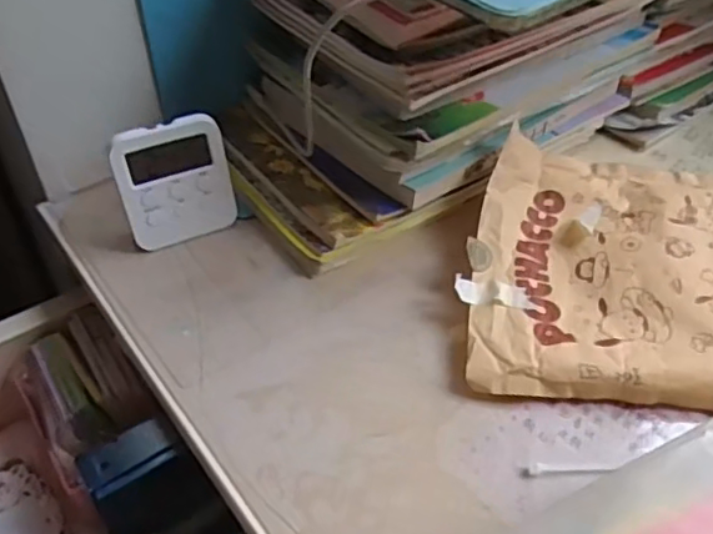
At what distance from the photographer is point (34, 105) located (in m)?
0.51

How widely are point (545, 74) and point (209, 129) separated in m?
0.25

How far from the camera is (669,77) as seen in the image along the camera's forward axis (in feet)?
2.04

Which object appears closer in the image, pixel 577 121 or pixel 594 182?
pixel 594 182

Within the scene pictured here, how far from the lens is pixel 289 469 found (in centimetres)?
38.6

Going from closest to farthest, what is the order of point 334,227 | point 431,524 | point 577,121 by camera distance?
point 431,524
point 334,227
point 577,121

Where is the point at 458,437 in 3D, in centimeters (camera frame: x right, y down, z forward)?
(5.6, 9.3, 39.9)

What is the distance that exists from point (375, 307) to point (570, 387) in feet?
0.43

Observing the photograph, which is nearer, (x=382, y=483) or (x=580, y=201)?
(x=382, y=483)

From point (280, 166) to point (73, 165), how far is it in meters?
0.16

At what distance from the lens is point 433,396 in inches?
16.57

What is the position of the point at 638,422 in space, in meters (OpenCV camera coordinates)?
(0.156, 0.086, 0.401)

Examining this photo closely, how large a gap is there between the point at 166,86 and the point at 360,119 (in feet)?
0.53

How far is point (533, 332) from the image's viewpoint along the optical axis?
427 mm

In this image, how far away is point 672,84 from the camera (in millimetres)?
621

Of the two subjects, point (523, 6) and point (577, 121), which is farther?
point (577, 121)

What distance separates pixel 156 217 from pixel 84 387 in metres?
0.12

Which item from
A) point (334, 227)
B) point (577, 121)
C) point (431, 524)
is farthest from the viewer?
point (577, 121)

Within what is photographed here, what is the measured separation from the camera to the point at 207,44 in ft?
1.80

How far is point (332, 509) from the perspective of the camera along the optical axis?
369 millimetres

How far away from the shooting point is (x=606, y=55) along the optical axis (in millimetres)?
550

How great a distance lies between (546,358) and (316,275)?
160mm

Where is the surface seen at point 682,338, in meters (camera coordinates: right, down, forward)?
(0.187, 0.041, 0.416)
